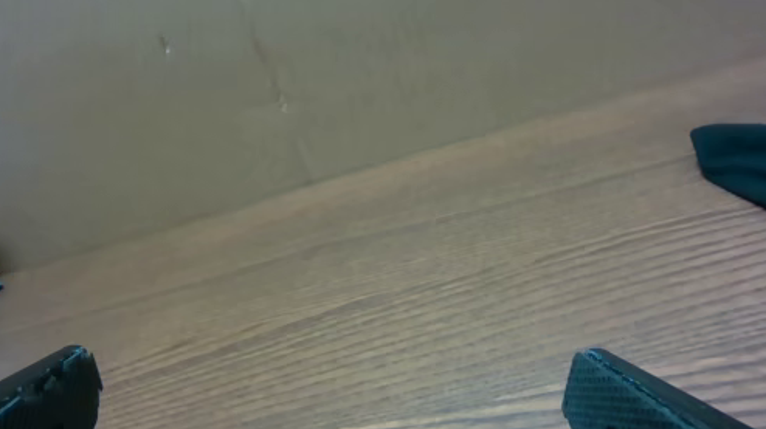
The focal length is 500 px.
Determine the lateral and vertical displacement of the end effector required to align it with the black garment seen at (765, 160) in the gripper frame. Move the gripper 32 cm right and 6 cm down.
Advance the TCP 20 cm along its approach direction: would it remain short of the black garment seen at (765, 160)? yes
